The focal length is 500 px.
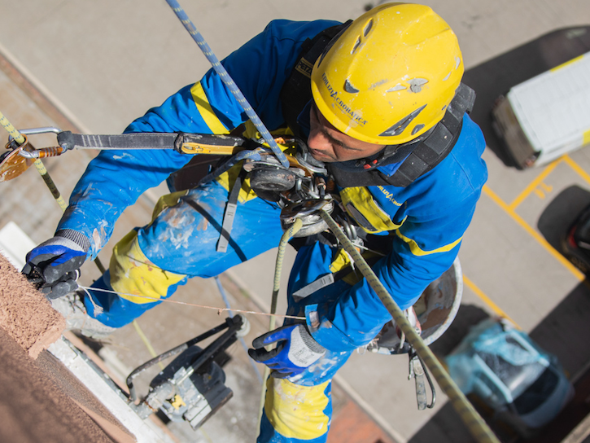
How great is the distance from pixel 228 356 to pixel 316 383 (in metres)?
0.73

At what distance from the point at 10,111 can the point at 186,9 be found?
2921 mm

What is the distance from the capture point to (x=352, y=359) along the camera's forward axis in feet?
22.9

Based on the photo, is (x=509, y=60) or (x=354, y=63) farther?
(x=509, y=60)

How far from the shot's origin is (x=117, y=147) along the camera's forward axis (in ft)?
7.56

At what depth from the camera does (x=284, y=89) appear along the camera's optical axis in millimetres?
2716

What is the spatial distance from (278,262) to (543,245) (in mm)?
6631

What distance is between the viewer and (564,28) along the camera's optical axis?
8.64 meters

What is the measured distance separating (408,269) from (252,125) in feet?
3.91

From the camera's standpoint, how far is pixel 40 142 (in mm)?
5912

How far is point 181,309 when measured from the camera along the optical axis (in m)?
6.05

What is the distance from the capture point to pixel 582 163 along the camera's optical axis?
8.48 metres

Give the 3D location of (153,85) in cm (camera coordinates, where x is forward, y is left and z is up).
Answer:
(683, 200, 192)

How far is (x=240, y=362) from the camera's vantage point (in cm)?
606

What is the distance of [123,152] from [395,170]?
4.77 feet

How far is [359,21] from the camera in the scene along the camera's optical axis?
2.38m

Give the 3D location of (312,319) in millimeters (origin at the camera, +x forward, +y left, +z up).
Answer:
(2985, -98, -581)

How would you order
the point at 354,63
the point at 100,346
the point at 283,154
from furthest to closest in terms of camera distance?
the point at 100,346, the point at 283,154, the point at 354,63

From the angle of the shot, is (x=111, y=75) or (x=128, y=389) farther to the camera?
(x=111, y=75)

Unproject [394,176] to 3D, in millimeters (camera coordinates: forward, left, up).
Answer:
(2626, -496, 230)

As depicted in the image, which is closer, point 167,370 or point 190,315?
point 167,370

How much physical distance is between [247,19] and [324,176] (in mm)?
5343

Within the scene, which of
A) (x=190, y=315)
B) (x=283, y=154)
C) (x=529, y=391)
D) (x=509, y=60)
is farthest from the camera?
(x=509, y=60)
